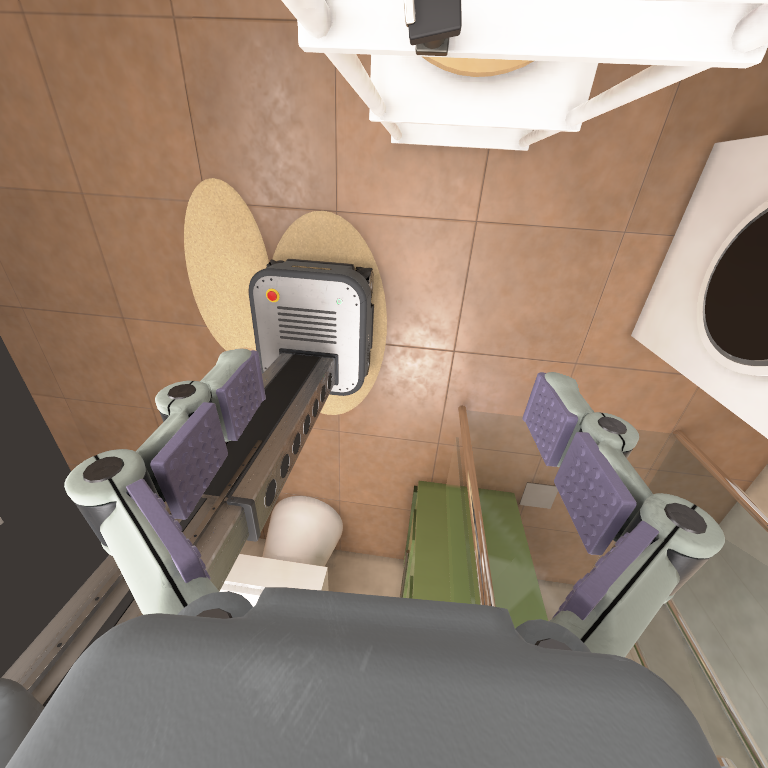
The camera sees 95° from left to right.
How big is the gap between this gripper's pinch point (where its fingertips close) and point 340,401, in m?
1.547

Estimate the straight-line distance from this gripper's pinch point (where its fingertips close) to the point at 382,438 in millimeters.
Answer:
1638

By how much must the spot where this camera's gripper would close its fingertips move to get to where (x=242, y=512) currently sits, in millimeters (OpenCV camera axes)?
(-280, 250, 541)

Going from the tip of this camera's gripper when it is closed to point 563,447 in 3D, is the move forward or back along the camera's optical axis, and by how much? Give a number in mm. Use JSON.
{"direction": "back", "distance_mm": 24}

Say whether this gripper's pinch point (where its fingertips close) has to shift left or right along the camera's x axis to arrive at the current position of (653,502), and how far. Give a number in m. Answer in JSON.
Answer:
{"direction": "right", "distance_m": 0.058}

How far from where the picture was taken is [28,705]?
0.929ft

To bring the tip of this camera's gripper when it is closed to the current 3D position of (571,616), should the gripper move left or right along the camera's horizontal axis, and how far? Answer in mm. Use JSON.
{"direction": "right", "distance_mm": 31}

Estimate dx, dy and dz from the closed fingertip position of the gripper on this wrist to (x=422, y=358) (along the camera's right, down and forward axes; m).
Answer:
(0.162, -0.110, 1.374)

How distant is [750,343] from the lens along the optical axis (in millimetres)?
843

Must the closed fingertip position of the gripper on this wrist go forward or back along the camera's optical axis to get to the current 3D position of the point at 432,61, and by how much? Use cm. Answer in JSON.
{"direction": "forward", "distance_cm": 49.5}

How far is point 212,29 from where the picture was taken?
1064mm

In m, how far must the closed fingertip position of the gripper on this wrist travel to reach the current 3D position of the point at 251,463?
0.726

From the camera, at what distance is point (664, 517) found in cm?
7.8

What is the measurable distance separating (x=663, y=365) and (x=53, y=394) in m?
2.933

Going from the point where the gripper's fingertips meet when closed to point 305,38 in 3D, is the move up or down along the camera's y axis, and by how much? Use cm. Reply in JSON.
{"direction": "up", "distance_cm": 33.3}

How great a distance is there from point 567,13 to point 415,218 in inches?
38.59

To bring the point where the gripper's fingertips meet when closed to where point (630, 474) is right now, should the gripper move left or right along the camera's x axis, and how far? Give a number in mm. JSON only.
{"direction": "right", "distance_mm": 60}

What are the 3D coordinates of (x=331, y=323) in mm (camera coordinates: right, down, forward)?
(-183, -211, 1219)

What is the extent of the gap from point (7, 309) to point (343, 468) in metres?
1.766

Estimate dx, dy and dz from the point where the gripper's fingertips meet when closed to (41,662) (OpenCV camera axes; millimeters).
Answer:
(-440, 354, 305)
